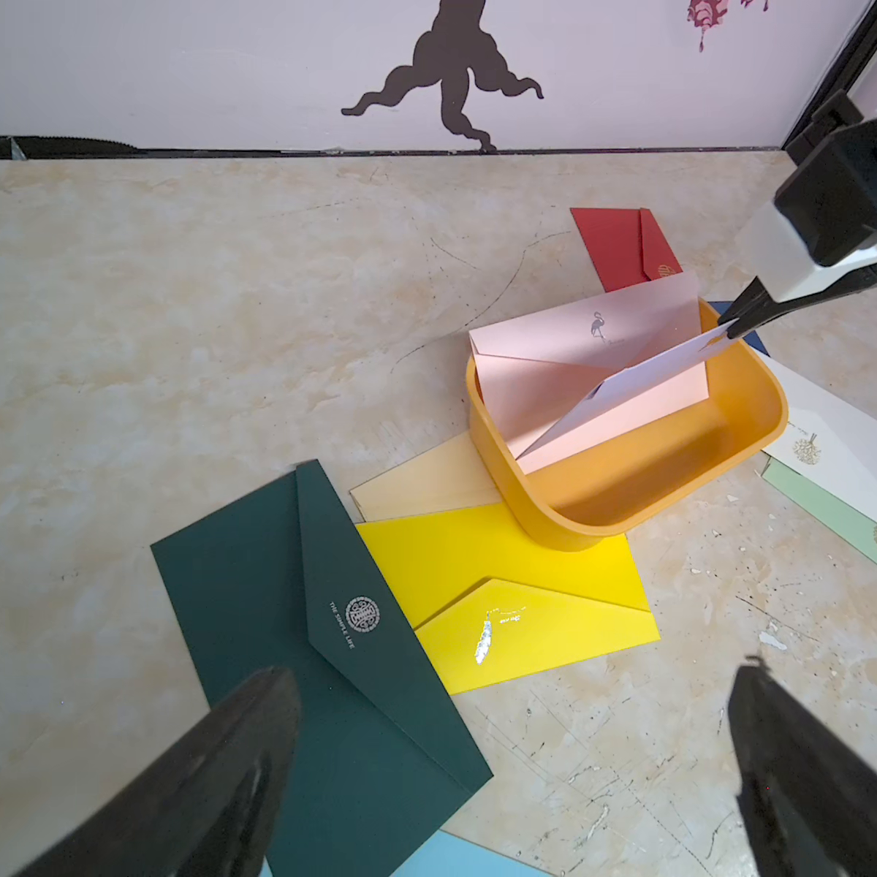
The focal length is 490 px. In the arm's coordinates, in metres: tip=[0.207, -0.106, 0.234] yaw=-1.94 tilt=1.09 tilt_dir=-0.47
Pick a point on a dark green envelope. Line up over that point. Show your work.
Dark green envelope: pixel (250, 591)
Spot straight below the gripper: (431, 759)
Gap right in the picture ~ -0.118 m
Gap up in the picture ~ 0.081 m
Picture right, in the arm's axes = (cos(yaw), sin(yaw)) = (cos(-1.94), sin(-1.94)) = (-0.361, -0.933)
Picture up, in the arm's axes = (-sin(yaw), cos(yaw)) = (0.933, -0.361)
Move = gap right * picture right + gap up * picture up = -0.118 * (-0.361, -0.933) + 0.081 * (0.933, -0.361) = (0.118, 0.081) m
Goal = tip + move = (0.207, -0.106) + (0.118, 0.081) = (0.325, -0.025) m
Distance to move = sqrt(0.118**2 + 0.081**2) = 0.143 m
Lined up before the move (within 0.02 m)? 0.143 >= 0.02, so no
